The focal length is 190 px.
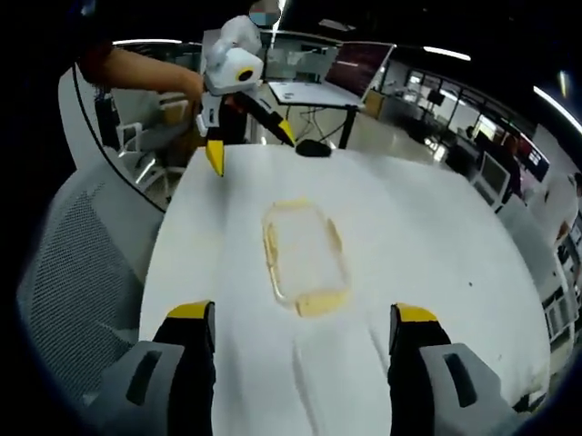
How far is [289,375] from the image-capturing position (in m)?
0.164

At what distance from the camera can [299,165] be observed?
456 mm

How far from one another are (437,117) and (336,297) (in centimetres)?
547.4

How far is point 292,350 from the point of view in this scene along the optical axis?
18.6cm

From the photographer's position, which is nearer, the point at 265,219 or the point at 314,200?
the point at 265,219

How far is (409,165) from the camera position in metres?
0.599

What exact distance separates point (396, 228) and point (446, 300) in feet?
0.579

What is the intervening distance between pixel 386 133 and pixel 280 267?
13.178 feet

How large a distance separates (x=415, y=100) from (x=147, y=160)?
576.1cm

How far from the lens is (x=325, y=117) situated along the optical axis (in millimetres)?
2963

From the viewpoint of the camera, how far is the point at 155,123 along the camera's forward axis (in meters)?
1.123

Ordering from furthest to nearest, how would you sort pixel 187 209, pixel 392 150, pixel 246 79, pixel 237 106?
pixel 392 150 → pixel 187 209 → pixel 237 106 → pixel 246 79

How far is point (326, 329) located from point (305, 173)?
1.093ft

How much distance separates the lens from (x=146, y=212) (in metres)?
0.258

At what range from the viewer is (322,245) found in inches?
11.72

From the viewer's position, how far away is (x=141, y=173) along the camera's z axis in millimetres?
1428

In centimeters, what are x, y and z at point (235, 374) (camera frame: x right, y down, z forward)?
(-7.1, 17.1, 15.4)

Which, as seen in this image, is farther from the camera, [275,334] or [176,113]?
[176,113]

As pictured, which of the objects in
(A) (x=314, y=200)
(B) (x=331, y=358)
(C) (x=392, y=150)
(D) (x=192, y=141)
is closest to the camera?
(B) (x=331, y=358)

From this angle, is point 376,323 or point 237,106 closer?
point 376,323

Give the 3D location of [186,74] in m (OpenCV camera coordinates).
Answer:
(-0.190, -0.247, 0.213)

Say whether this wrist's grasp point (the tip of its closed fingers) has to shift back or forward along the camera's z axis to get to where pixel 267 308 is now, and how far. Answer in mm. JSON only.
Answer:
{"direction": "forward", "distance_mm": 91}

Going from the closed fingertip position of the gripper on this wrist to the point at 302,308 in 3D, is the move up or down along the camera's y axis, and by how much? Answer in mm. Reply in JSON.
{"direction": "down", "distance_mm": 54}

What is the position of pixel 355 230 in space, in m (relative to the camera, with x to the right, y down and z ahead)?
(0.099, 0.016, 0.332)

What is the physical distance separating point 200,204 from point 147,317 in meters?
0.218

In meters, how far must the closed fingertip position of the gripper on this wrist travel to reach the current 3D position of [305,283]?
0.125

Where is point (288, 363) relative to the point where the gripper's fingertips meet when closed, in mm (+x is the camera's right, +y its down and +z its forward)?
(-23, 106, 47)
